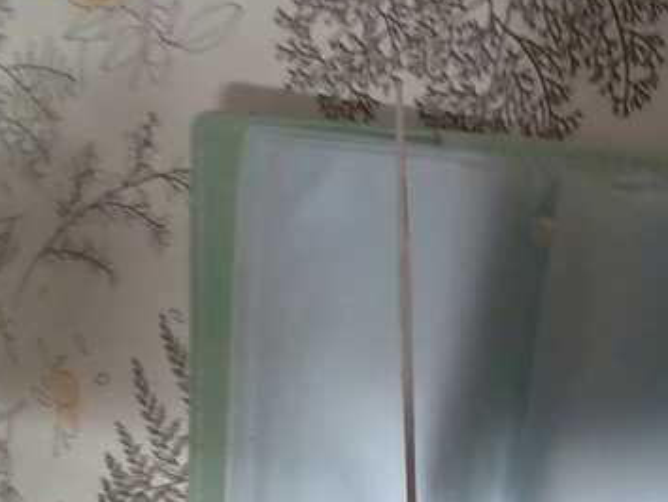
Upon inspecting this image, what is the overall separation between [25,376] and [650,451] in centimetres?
19.0

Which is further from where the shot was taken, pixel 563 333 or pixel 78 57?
pixel 78 57

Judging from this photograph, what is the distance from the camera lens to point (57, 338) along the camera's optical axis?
22.4 centimetres

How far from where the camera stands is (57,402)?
228mm

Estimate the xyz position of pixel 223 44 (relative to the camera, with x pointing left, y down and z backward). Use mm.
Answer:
(25, -47, -172)

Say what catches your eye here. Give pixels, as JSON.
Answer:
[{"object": "pale pink credit card", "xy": [404, 316]}]

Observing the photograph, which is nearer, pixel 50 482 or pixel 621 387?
pixel 621 387

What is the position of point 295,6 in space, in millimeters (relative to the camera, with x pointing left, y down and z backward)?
(8, -51, -158)

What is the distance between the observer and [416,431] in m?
0.145

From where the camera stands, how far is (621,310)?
121 mm

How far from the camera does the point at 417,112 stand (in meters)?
0.142

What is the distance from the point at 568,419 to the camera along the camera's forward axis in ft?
0.418

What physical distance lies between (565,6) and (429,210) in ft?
0.144

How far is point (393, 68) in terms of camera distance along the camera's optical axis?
0.145 m

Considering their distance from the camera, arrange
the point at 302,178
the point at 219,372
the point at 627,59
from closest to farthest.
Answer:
1. the point at 627,59
2. the point at 302,178
3. the point at 219,372

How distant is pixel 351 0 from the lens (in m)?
0.149

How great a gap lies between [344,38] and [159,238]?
0.240 ft

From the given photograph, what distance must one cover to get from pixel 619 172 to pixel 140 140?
0.121 metres
